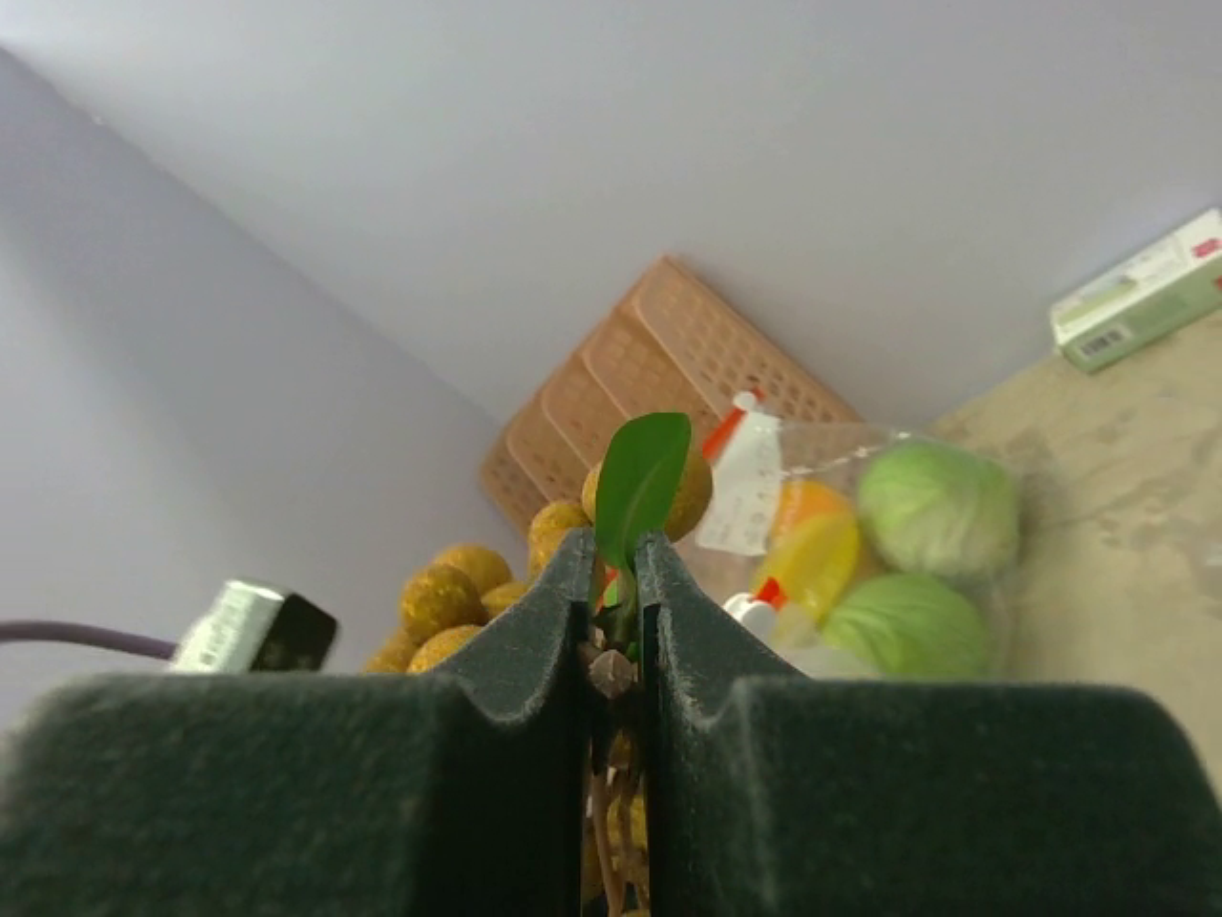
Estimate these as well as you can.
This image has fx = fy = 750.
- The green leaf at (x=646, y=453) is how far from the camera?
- 156 mm
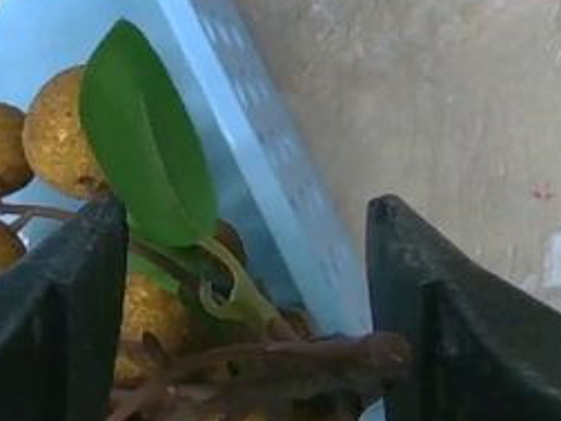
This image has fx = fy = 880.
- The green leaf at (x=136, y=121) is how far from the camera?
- 152 mm
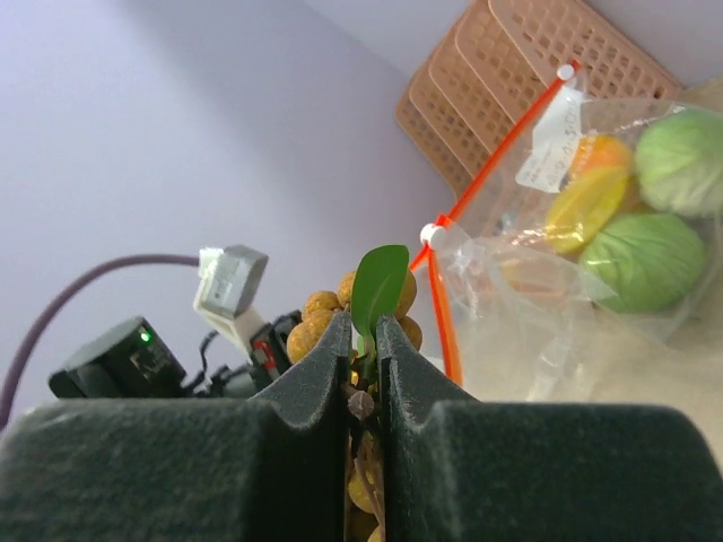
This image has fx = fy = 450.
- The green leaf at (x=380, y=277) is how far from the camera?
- 152 mm
